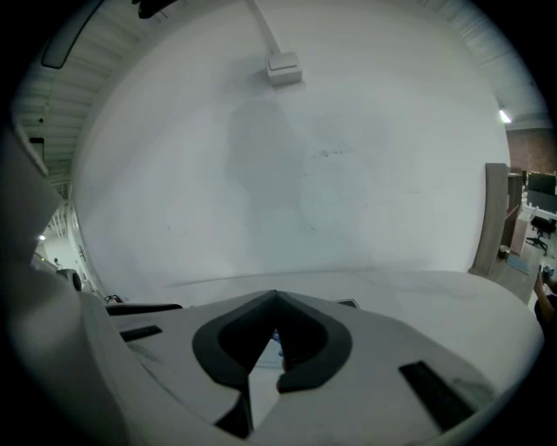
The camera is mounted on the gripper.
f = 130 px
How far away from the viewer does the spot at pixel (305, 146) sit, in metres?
It's about 0.299 m away.

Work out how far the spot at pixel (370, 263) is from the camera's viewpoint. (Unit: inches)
13.1 in or so.

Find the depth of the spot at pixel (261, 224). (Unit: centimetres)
It's roughly 36.3 cm from the lens.

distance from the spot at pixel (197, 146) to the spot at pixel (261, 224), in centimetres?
It's about 30.7 cm.

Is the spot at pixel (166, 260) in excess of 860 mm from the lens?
No

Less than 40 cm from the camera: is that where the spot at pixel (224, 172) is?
Yes

